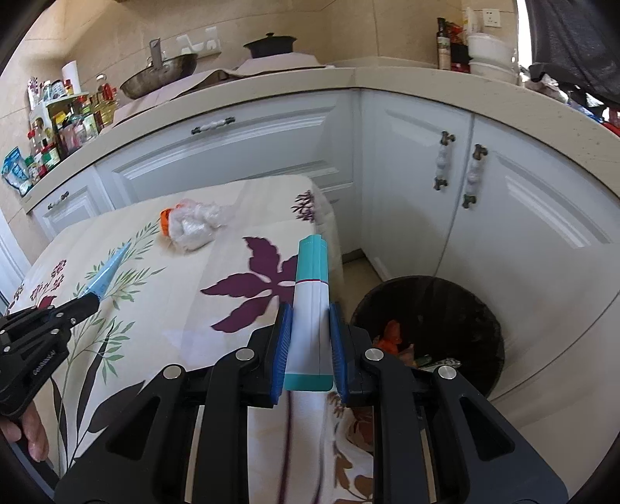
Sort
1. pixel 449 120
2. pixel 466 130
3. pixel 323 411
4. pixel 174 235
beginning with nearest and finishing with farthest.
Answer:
pixel 323 411 → pixel 174 235 → pixel 466 130 → pixel 449 120

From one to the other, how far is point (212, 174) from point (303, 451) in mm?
661

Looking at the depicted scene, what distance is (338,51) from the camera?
75.7 centimetres

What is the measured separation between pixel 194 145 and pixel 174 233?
43.7 cm

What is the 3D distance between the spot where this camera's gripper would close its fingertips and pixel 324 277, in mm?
22

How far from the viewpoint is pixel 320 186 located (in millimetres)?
744

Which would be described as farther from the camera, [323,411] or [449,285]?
[449,285]

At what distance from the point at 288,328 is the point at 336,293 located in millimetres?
455

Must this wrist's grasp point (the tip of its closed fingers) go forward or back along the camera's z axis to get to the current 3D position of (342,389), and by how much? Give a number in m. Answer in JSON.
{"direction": "back", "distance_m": 0.061}

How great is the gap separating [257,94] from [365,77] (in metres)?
0.28

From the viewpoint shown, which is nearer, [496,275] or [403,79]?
[496,275]

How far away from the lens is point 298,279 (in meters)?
0.13

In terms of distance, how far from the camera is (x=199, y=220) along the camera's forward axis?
23.8cm

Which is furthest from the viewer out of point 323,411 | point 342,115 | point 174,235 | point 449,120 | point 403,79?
point 342,115

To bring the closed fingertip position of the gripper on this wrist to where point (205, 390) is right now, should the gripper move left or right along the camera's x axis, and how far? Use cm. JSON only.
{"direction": "left", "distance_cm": 3.6}

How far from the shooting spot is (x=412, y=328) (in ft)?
1.44

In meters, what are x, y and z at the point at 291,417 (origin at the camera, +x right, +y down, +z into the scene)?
(-0.012, 0.102, 0.120)

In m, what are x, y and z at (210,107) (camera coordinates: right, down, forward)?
(-0.248, -0.351, 0.478)

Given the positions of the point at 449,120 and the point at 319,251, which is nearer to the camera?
the point at 319,251

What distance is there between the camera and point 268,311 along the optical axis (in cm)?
18.2

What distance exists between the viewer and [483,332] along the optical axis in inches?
12.88

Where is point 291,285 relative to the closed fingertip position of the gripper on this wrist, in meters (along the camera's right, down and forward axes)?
(-0.017, -0.006, 0.072)

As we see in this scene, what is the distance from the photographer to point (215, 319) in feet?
0.59

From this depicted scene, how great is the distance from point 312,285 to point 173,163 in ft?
2.02

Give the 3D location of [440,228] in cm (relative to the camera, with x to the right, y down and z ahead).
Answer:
(27.9, -4.7, 46.0)

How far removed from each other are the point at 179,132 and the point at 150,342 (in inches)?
21.58

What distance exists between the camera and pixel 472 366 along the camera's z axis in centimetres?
32.8
